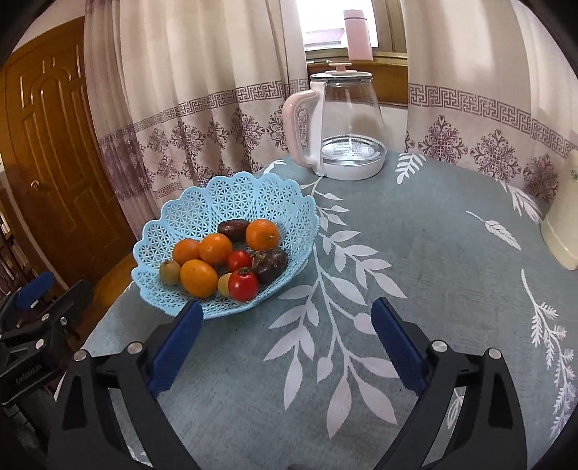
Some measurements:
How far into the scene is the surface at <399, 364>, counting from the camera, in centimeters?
7.5cm.
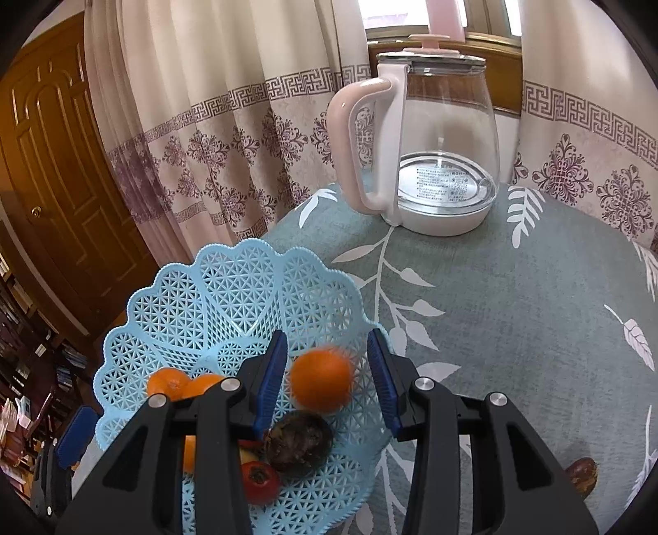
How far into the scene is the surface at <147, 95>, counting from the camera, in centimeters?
61.0cm.
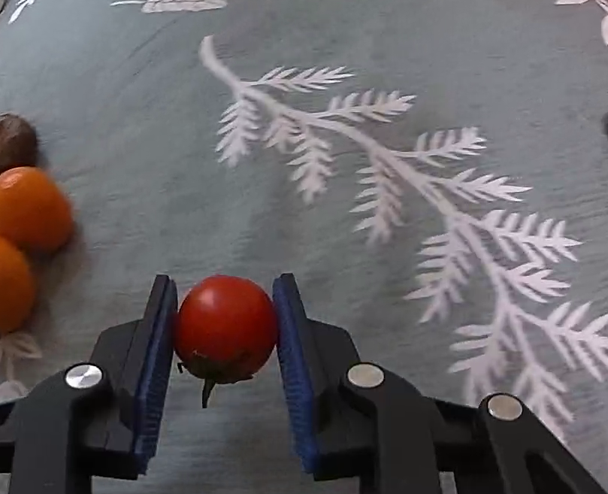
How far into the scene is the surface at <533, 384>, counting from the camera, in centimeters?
13.3cm.
